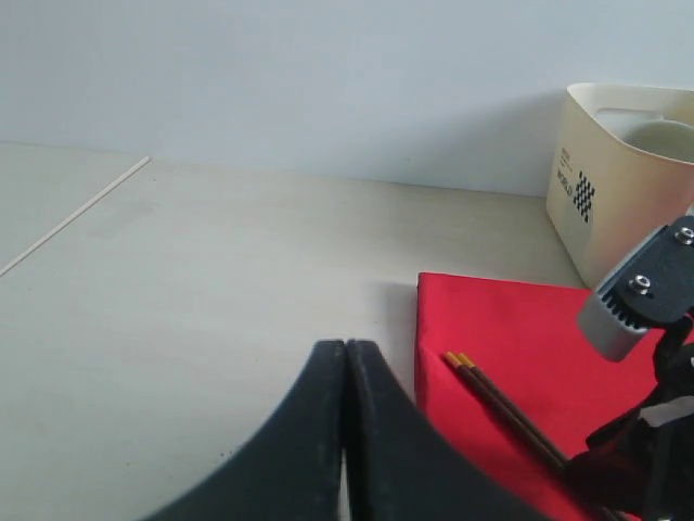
In which direction and by how much should the end effector translate sideways to align with the red cloth near x=516, y=330?
=> 5.3 inches to the right
how far till the fingertips are even with the red cloth near x=516, y=330
=> around 10.8 inches
